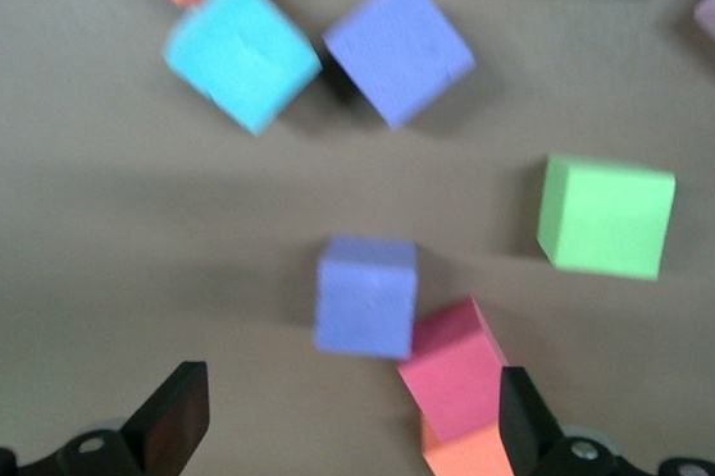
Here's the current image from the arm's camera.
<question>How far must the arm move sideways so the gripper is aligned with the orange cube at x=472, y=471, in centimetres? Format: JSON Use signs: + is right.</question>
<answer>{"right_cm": 6.6}</answer>
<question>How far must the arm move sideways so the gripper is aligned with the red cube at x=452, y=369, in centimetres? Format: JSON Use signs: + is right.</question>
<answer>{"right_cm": 5.2}</answer>
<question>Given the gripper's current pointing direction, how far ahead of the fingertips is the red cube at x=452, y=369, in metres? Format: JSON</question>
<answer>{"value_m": 0.138}</answer>
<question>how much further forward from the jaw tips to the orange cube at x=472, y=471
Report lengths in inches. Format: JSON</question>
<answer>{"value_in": 5.8}</answer>
